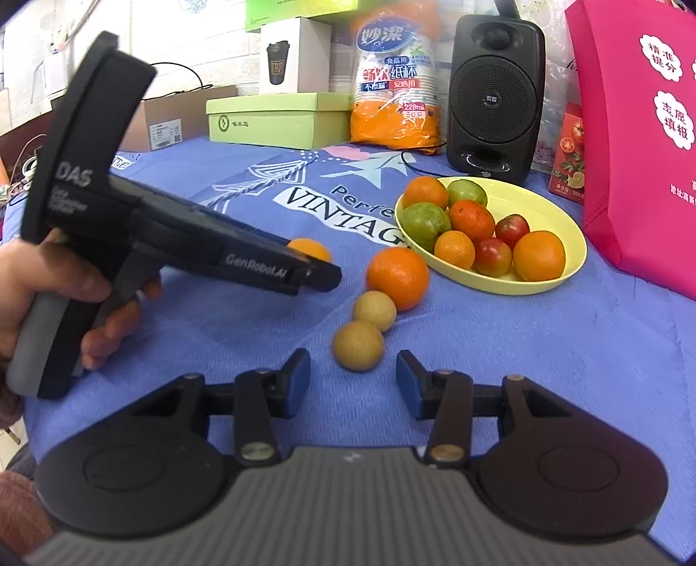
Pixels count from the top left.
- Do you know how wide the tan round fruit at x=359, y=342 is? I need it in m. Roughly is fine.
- Approximately 0.03 m.
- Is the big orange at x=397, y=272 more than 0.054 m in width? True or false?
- False.
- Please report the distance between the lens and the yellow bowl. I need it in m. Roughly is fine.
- Approximately 0.33 m.
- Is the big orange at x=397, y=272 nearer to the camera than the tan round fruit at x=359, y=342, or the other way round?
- The tan round fruit.
